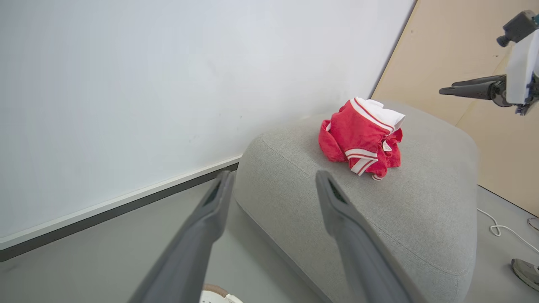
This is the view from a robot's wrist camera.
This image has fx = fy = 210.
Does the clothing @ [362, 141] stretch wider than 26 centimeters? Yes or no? no
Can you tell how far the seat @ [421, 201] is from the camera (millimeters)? It's 416 millimeters away.
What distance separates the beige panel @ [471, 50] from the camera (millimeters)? The camera is 1118 millimeters from the beige panel @ [471, 50].
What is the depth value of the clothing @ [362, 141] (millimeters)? Around 397 millimeters.
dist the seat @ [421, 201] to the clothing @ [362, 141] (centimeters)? Estimated: 18.2 centimeters.
